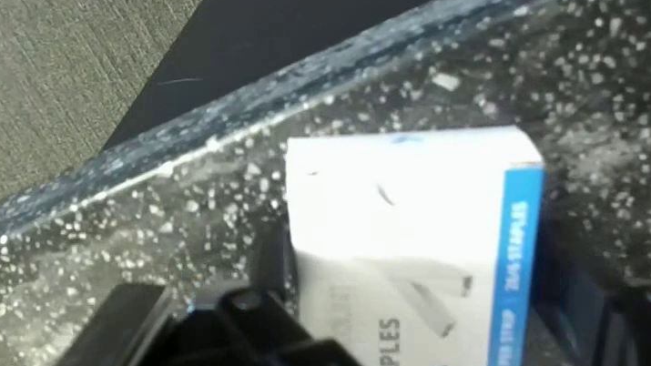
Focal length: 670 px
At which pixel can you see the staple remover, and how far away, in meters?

not visible

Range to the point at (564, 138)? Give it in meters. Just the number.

0.163

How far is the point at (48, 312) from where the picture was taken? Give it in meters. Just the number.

0.189

